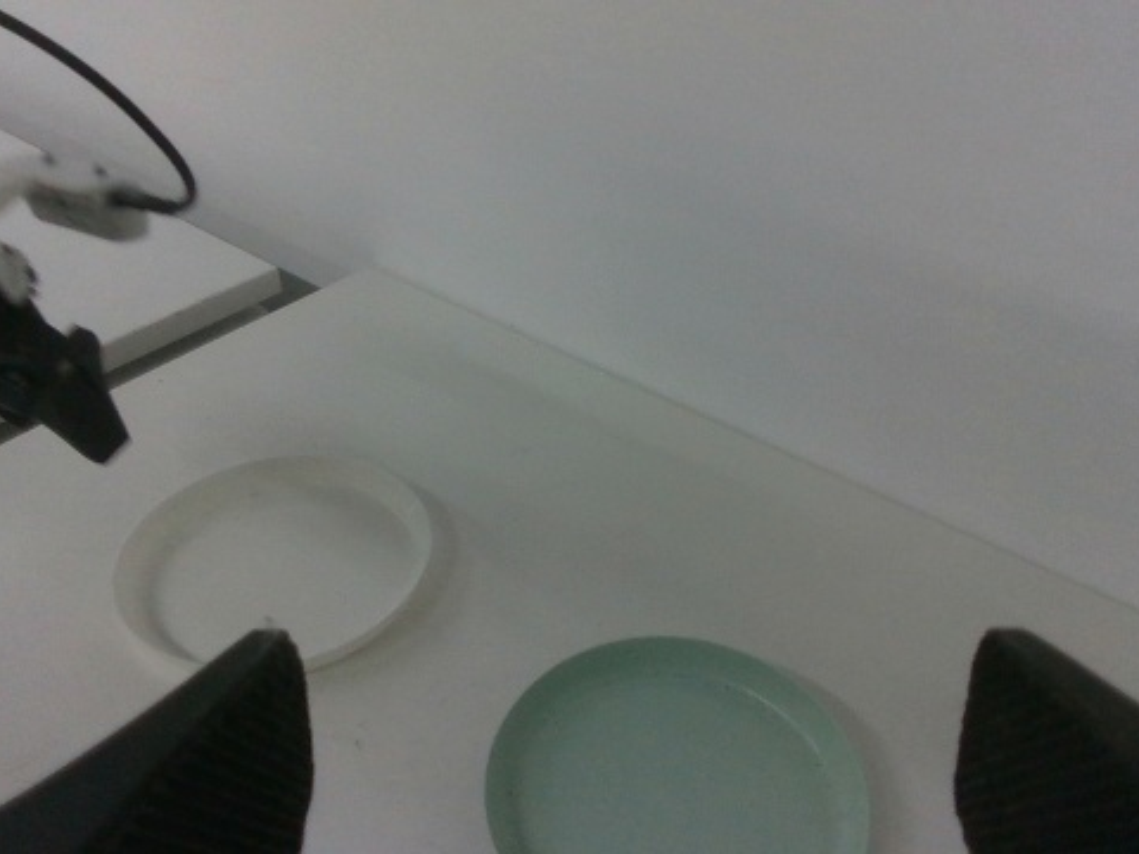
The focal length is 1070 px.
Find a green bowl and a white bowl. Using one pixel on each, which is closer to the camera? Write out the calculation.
Green bowl: at (679, 772), depth ≈ 55.1 cm
White bowl: at (274, 563), depth ≈ 66.4 cm
Compare the depths: 55.1 < 66.4
Closer to the camera: green bowl
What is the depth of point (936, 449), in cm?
69.5
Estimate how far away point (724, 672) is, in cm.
59.8
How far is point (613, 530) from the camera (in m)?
0.71
